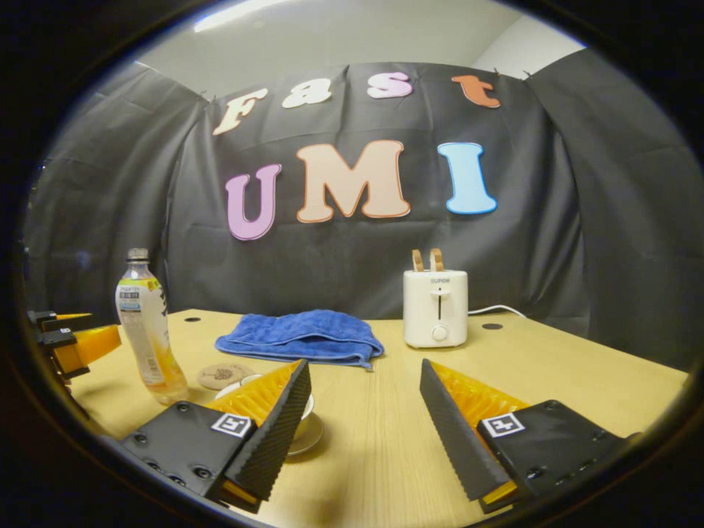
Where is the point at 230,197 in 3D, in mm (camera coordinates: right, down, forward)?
(-503, -308, 842)

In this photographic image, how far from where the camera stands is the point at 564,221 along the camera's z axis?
51.7 centimetres

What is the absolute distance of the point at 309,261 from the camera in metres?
0.776

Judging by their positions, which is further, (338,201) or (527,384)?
(338,201)

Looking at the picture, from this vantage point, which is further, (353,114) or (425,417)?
(353,114)

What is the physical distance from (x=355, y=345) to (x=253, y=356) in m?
0.191

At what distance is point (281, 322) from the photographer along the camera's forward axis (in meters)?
0.502

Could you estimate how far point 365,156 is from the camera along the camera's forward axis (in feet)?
2.461

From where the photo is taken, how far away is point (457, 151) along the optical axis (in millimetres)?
669

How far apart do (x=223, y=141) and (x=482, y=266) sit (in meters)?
1.276

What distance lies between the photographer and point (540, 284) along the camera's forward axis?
0.561 meters

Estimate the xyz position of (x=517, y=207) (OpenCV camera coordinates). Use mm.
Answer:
(514, -207, 587)

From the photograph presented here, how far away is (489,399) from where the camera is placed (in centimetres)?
7.9

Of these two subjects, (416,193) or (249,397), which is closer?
(249,397)

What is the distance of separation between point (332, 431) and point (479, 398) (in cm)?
17.7

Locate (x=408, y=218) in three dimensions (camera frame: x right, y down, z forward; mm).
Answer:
(176, -163, 715)

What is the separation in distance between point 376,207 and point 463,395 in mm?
707

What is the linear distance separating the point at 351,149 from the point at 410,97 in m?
0.390

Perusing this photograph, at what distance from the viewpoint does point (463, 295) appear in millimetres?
396

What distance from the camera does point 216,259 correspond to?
32.71 inches

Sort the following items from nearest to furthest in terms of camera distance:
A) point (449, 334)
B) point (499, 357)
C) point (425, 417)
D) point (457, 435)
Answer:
point (457, 435) → point (425, 417) → point (499, 357) → point (449, 334)

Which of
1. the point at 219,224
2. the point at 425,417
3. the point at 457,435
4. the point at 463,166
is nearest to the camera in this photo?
the point at 457,435

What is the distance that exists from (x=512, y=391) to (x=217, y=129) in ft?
5.112
